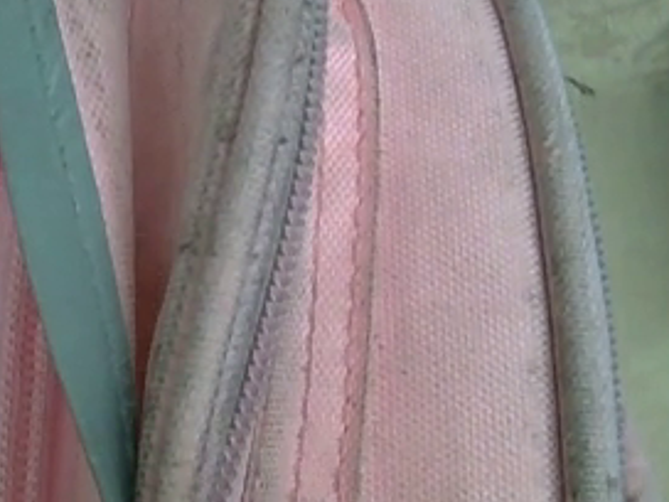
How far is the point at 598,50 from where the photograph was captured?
1.268 ft

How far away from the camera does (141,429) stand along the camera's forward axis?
0.095 meters

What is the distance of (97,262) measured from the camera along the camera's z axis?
10.3 cm

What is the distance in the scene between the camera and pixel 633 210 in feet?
1.175

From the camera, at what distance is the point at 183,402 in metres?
0.091

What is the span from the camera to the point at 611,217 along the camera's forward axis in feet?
1.160

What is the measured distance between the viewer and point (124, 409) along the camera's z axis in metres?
0.097

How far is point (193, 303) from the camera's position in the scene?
9.5cm

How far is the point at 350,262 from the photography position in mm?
142
